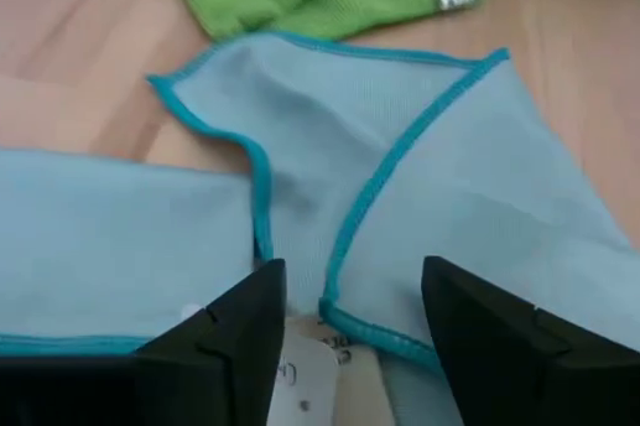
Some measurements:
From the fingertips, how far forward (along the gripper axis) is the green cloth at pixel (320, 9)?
13.0 centimeters

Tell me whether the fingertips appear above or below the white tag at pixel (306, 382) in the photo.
Above

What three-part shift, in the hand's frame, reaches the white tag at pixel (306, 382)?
Left: 1.3 centimeters, down: 3.5 centimeters and back: 0.3 centimeters

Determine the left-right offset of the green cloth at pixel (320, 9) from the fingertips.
Left: 0.8 centimeters

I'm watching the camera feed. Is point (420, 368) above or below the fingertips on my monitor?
Below

